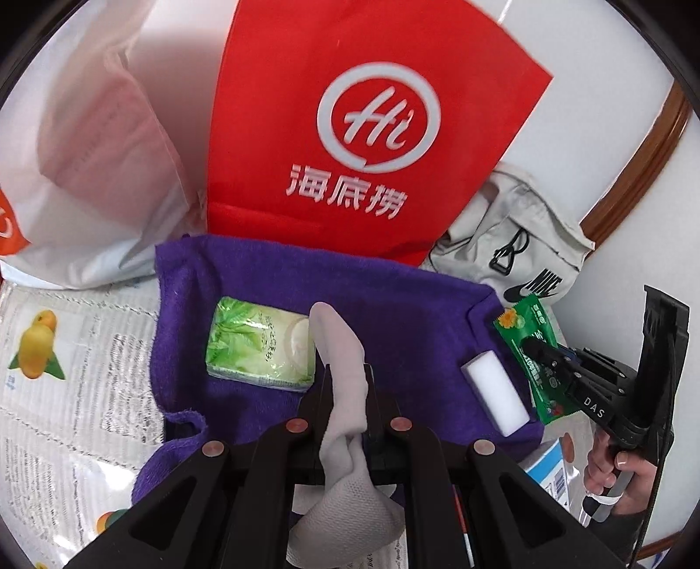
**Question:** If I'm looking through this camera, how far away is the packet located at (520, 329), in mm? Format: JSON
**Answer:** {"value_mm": 218}

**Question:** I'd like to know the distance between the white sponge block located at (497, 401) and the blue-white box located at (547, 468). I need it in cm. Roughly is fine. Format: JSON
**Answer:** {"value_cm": 9}

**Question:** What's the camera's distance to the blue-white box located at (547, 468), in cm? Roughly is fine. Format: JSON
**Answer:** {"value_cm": 16}

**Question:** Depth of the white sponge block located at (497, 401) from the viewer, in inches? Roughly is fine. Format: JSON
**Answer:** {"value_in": 8}

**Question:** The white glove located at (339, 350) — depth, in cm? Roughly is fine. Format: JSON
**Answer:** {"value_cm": 11}

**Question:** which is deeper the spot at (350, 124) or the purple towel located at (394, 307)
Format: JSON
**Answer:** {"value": "purple towel located at (394, 307)"}

